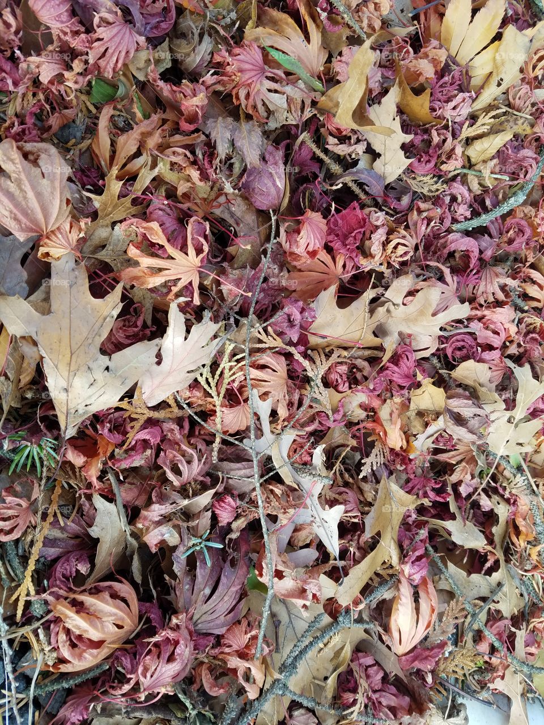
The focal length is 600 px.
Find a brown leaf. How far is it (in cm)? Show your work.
Pixel: (388, 538)
Edge pixels: (344, 606), (401, 489)
Size in pixels = √((401 − 344)² + (606 − 489)²) = 130 px
Actual size ≈ 10.3 cm
Depth = focal length × actual size / size in pixels = 600 × 10.3 / 130 = 47.5 cm
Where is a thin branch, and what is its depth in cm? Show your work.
Pixel: (253, 440)
Edge pixels: (259, 654), (271, 212)
Size in pixels = √((271 − 259)² + (654 − 212)²) = 442 px
Actual size ≈ 30.6 cm
Depth = focal length × actual size / size in pixels = 600 × 30.6 / 442 = 41.5 cm
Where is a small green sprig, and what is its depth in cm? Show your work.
Pixel: (33, 453)
Edge pixels: (13, 453), (57, 455)
Size in pixels = √((57 − 13)² + (455 − 453)²) = 44 px
Actual size ≈ 3.0 cm
Depth = focal length × actual size / size in pixels = 600 × 3.0 / 44 = 40.9 cm
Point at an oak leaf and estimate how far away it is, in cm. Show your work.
Pixel: (300, 480)
Edge pixels: (254, 390), (338, 557)
Size in pixels = √((338 − 254)² + (557 − 390)²) = 187 px
Actual size ≈ 14.0 cm
Depth = focal length × actual size / size in pixels = 600 × 14.0 / 187 = 44.9 cm
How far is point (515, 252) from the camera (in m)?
0.540
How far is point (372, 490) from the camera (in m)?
0.490
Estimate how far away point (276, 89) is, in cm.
43.2
